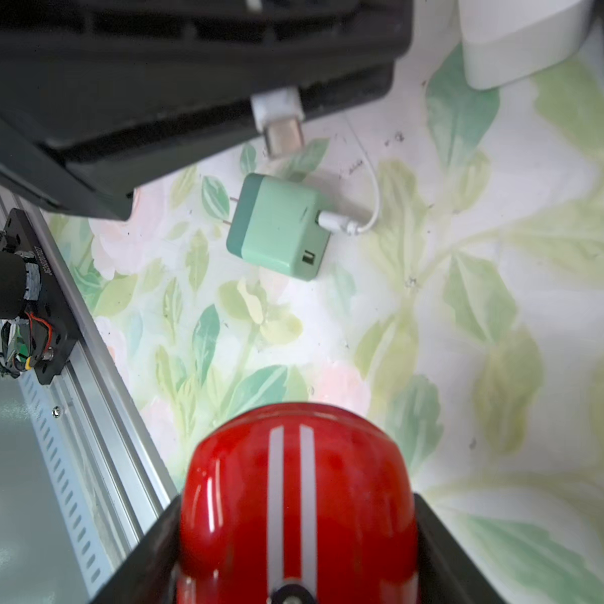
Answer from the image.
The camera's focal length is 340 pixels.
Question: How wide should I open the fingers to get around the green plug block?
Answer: 51 mm

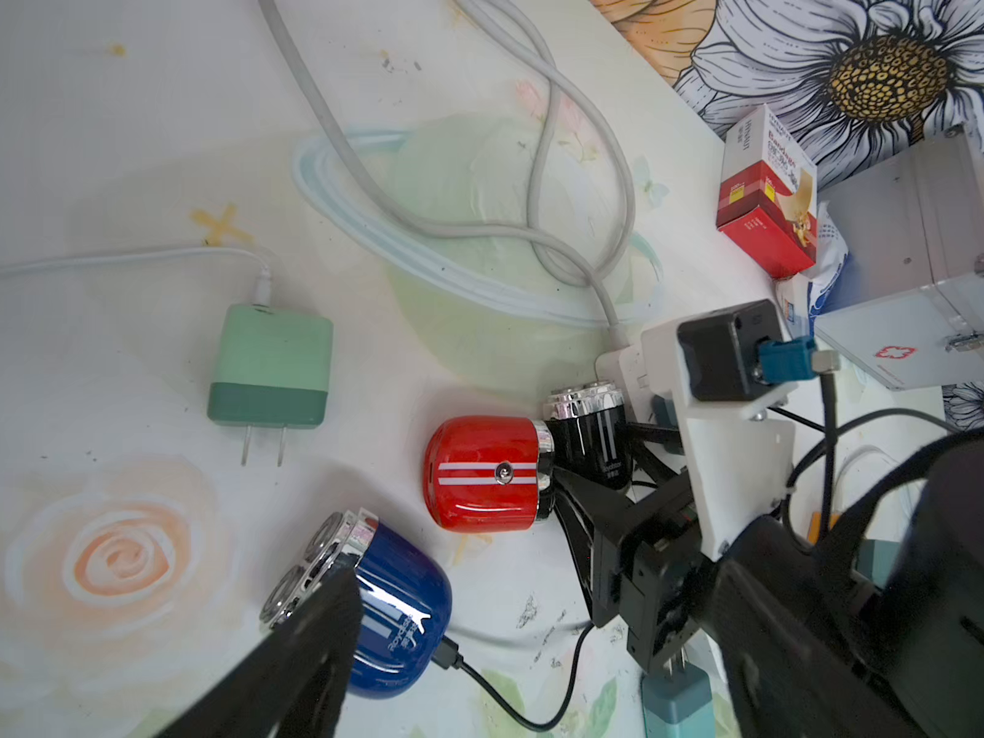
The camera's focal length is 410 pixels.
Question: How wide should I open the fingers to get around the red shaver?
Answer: 65 mm

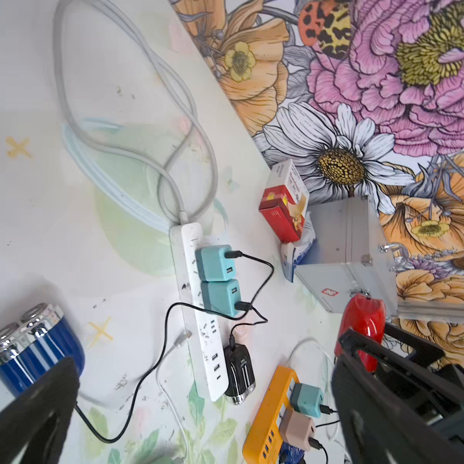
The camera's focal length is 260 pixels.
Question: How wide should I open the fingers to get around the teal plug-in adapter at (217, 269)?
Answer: 50 mm

